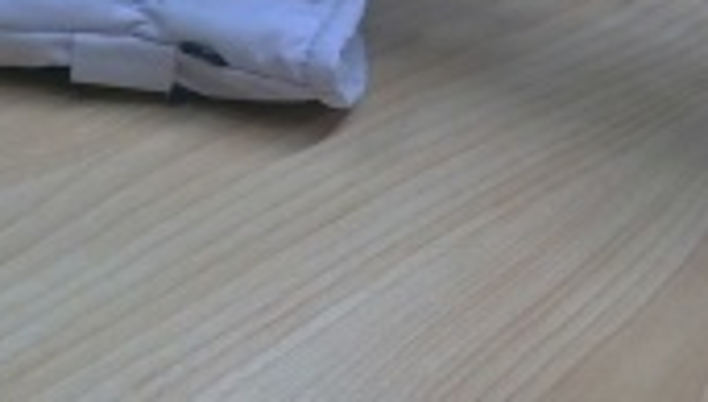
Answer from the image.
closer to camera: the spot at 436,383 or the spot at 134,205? The spot at 436,383
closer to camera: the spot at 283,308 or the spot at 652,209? The spot at 283,308
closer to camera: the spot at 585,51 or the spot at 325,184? The spot at 325,184
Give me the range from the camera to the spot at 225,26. 9.0 in
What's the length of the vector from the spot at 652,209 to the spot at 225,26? 4.8 in
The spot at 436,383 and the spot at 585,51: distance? 6.9 in
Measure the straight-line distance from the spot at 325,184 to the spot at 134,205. 1.9 in
